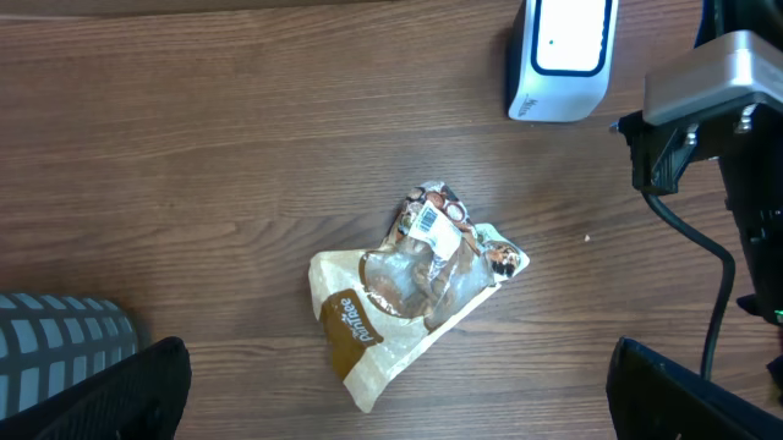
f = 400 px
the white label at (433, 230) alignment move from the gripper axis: 3.8cm to the right / 10.1cm down
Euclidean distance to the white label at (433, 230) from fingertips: 28.6cm
